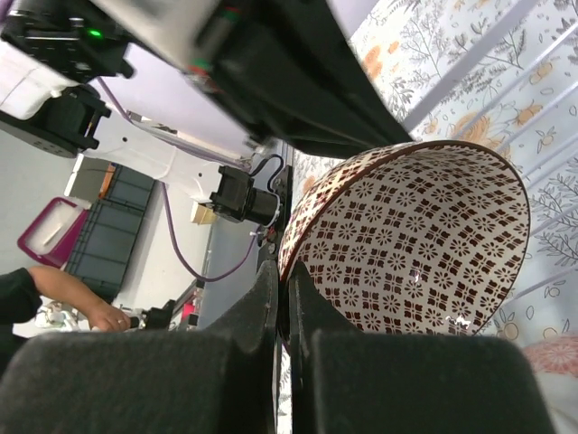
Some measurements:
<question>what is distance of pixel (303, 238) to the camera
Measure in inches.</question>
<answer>Its depth is about 4.7 in.</answer>
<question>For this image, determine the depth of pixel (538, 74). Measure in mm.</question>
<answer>278 mm from the camera.</answer>
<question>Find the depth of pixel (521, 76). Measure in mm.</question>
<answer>Somewhere near 291 mm.</answer>
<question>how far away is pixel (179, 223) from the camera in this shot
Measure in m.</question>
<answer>It's about 2.421 m away.</answer>
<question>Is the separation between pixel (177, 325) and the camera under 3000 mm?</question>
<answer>yes</answer>
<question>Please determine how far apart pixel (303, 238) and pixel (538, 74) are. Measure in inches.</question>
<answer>It comes to 10.9 in.</answer>
